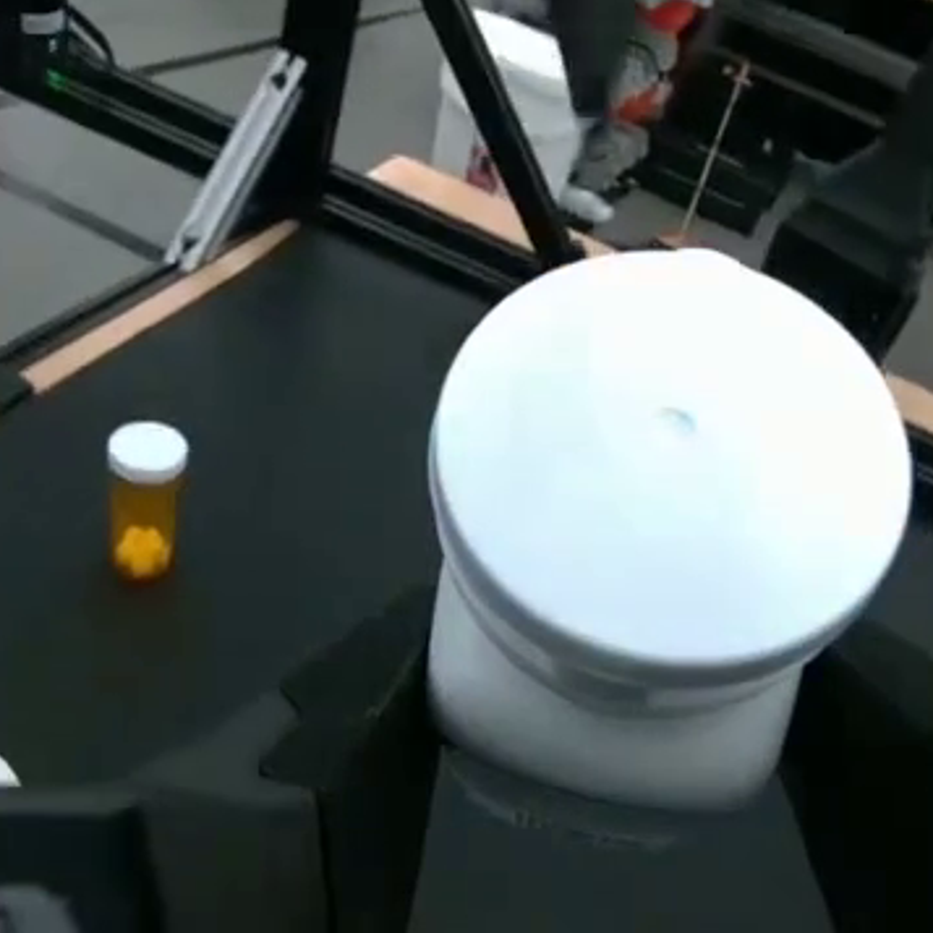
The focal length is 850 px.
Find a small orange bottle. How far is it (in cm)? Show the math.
Location: (147, 445)
Edge pixels: (111, 500), (176, 500)
Size in pixels = 176 - 111 = 65 px
True size ~ 2.3 cm
Distance = focal length * true size / size in pixels = 850 * 2.3 / 65 = 30.1 cm
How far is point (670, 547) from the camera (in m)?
0.067
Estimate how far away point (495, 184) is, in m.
2.308
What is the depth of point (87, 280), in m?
1.836
